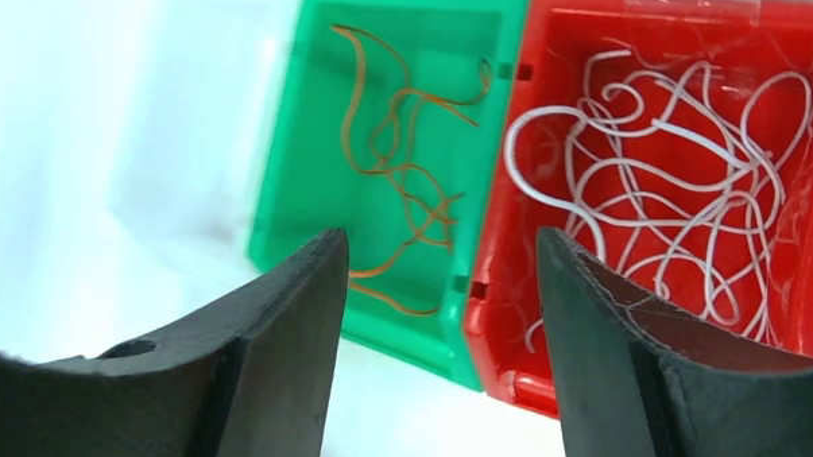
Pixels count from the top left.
Q: To bring the red tray at column 806, row 38 to the middle of the view, should the image content be dragged left or right?
A: Left.
Q: Starting at the middle of the photo, does the path to the red tray at column 806, row 38 head away from or towards the right border?
A: Towards.
